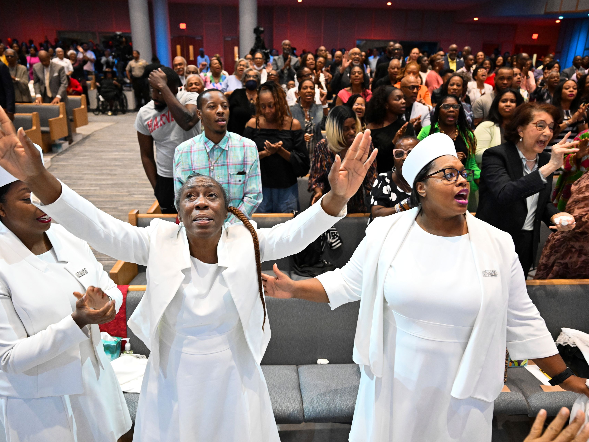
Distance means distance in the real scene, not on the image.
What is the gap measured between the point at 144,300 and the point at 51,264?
396 mm

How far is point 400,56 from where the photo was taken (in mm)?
7403

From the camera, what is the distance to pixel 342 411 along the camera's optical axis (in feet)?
8.21

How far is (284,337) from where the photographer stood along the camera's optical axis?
2.94 metres

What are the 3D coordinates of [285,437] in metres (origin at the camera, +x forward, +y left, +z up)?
(2.75, 0.05, -1.27)

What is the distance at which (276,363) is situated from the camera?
2.98 meters

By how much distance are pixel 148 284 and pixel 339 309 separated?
5.01 ft

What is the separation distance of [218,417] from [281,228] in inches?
29.1

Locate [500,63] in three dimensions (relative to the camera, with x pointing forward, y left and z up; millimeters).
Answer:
(10494, -4630, 3527)

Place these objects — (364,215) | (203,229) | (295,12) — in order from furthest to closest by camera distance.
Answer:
(295,12), (364,215), (203,229)

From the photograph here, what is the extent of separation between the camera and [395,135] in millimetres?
3992

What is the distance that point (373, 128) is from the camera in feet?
13.3

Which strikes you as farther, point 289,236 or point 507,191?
point 507,191

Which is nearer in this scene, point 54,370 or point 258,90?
point 54,370

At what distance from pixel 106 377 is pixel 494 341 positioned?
5.02ft

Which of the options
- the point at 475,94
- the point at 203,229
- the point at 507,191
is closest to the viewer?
the point at 203,229

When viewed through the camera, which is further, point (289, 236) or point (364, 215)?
point (364, 215)

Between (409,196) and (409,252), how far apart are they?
1.31 metres

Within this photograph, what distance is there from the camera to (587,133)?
312 centimetres

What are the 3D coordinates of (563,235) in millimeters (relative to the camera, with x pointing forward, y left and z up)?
(2883, -1658, -92)

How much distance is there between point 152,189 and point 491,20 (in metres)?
16.9

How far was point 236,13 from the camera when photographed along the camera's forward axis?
18933 millimetres

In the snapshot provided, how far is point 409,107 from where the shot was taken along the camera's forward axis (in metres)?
4.88
